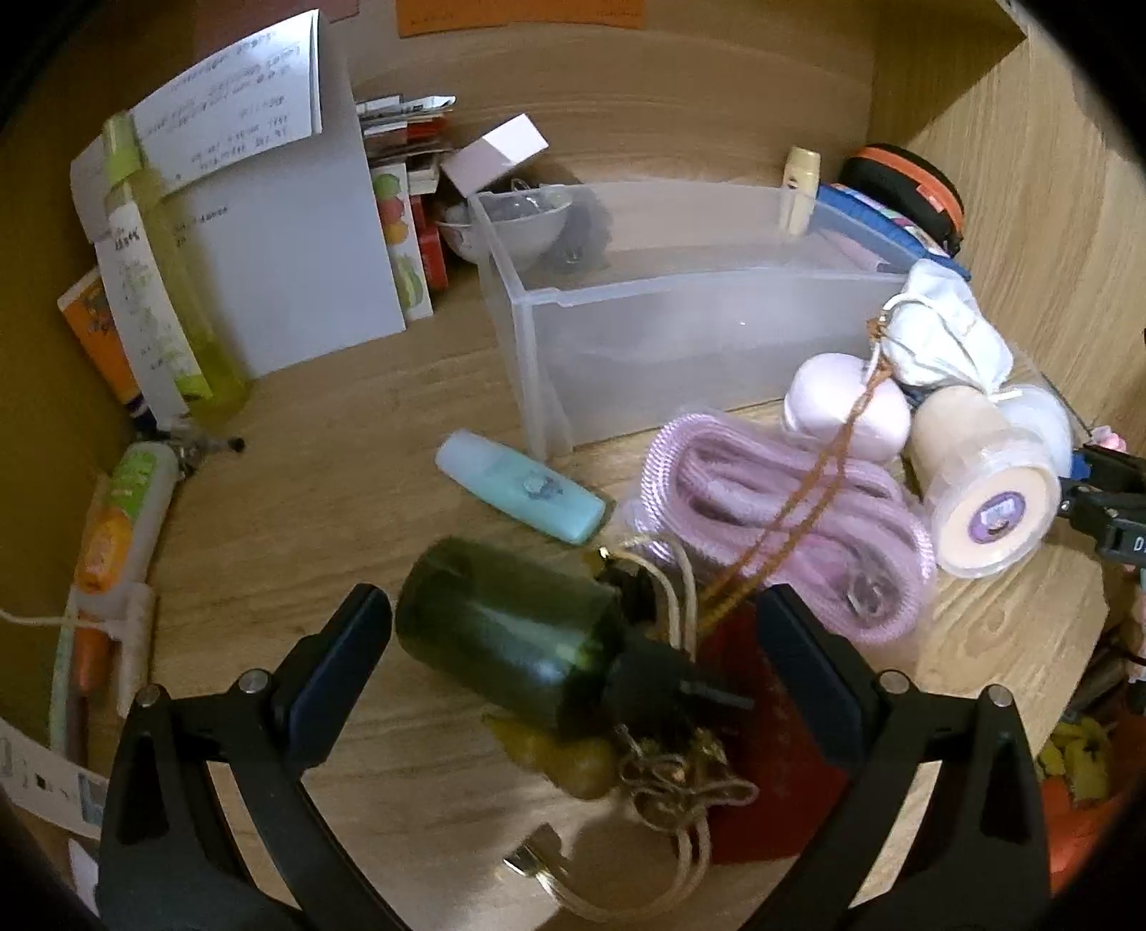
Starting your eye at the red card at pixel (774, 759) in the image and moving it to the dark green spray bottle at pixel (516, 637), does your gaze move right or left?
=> left
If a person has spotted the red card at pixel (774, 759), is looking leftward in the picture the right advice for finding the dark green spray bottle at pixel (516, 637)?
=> yes
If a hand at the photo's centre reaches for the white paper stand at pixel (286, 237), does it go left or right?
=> left
